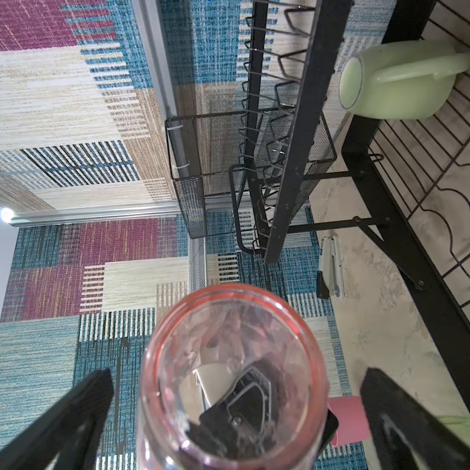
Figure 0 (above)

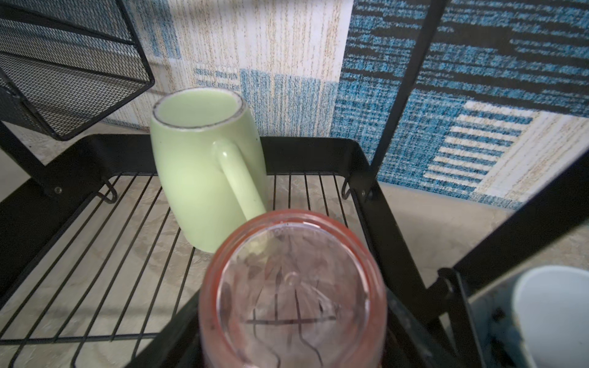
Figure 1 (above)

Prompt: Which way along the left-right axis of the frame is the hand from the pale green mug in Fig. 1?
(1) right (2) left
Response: 1

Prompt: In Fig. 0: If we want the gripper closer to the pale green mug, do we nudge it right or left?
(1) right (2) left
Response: 1

